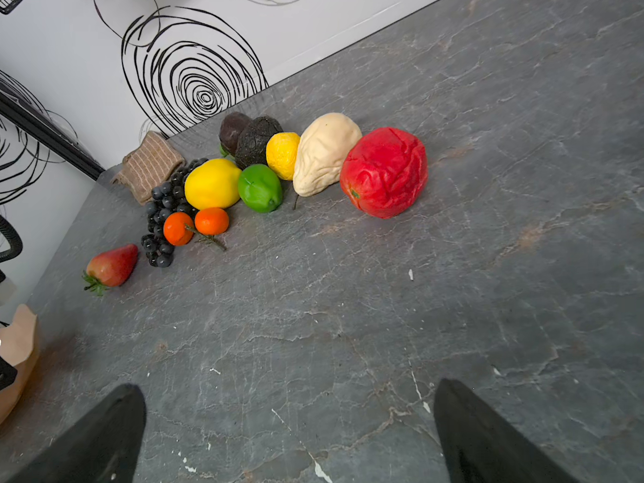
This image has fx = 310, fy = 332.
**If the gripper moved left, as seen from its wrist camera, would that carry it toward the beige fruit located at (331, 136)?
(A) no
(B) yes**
(A)

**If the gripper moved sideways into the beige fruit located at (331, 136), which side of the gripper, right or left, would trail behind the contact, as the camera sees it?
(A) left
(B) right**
(A)

